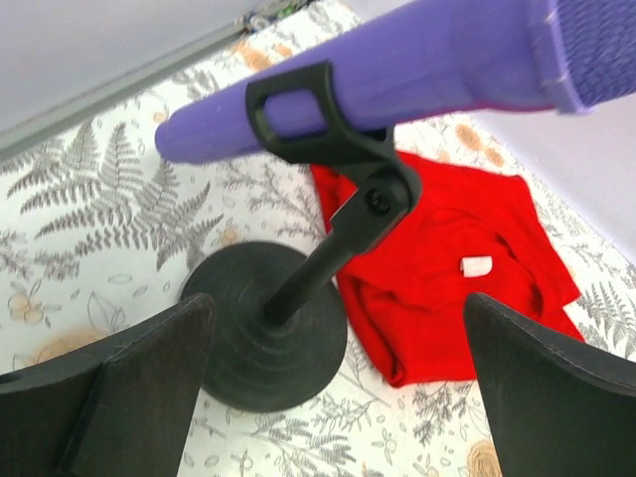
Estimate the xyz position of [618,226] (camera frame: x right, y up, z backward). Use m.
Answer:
(0.399, 0.016, -0.534)

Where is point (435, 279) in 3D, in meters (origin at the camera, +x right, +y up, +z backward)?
(0.096, -0.034, -0.340)

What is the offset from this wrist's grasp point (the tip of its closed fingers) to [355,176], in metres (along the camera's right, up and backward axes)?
(0.006, 0.045, -0.019)

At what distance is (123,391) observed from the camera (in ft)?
0.294

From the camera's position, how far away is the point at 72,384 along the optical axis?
0.074 m

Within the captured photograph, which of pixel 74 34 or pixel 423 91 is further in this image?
pixel 74 34

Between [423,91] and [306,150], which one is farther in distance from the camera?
[306,150]

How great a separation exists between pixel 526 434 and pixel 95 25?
13.88 inches

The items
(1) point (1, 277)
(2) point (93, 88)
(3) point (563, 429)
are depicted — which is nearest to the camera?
(3) point (563, 429)

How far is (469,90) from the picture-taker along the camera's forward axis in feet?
0.366

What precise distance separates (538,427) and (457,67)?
0.089 m

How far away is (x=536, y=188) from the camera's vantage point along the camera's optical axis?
0.511 meters

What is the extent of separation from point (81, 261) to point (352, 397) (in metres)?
0.187

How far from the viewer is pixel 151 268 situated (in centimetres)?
27.1

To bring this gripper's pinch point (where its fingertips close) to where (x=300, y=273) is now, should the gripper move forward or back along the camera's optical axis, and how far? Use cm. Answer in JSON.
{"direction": "forward", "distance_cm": 6.9}

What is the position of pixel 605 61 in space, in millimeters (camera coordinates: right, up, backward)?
(61, 38, -86)

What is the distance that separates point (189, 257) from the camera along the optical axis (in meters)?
0.285

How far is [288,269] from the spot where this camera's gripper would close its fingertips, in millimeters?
144

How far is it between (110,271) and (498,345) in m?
0.226

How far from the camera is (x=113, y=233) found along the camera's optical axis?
0.272 m

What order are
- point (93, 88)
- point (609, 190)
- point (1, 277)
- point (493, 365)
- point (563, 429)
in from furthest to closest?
point (609, 190) → point (93, 88) → point (1, 277) → point (493, 365) → point (563, 429)

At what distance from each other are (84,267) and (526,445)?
24.5cm

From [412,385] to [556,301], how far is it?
6.81 inches

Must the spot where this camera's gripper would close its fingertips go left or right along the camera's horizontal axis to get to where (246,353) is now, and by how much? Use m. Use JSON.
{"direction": "left", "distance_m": 0.049}

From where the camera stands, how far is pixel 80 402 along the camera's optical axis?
7.6 cm

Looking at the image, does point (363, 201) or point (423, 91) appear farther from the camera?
point (363, 201)

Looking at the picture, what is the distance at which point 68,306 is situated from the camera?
24.2cm
